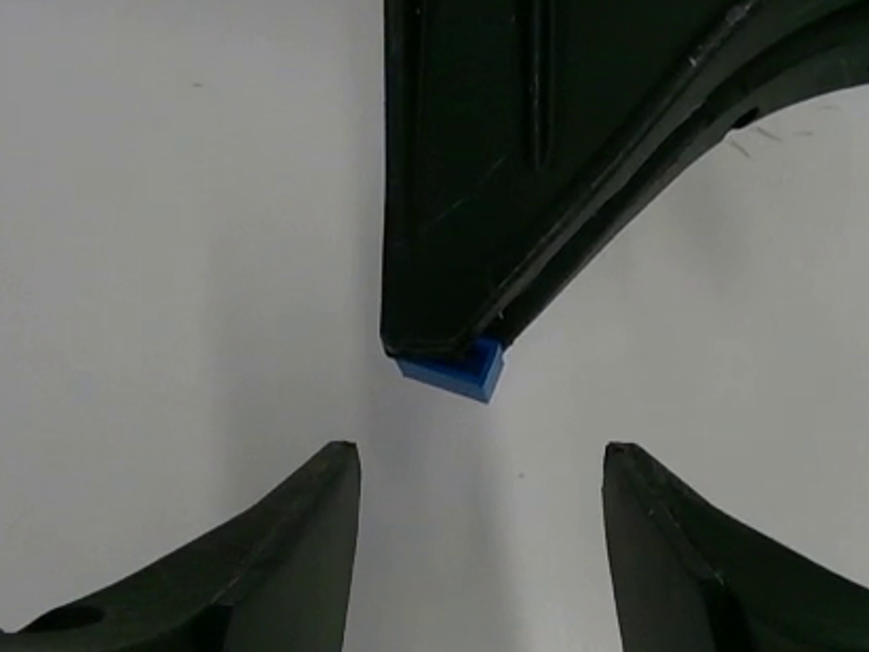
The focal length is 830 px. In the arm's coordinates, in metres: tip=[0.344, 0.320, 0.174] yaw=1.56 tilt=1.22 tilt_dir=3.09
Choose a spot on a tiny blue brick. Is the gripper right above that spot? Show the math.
Tiny blue brick: pixel (471, 378)
Spot straight below the gripper: (433, 572)
Offset right in the picture ~ -0.003 m
Offset up in the picture ~ 0.010 m
Picture right, in the arm's axes = (cos(yaw), sin(yaw)) = (cos(1.56), sin(1.56)) = (0.011, 1.000)
Picture up, in the arm's axes = (-sin(yaw), cos(yaw)) = (-1.000, 0.011)
Move = offset right * picture right + offset up * picture up = -0.003 * (0.011, 1.000) + 0.010 * (-1.000, 0.011) = (-0.010, -0.003) m
New position = tip + move = (0.344, 0.320) + (-0.010, -0.003) = (0.334, 0.317) m
Length of the move = sqrt((-0.010)**2 + (-0.003)**2) = 0.010 m
Lined up (within 0.02 m)? 0.010 < 0.02, so yes
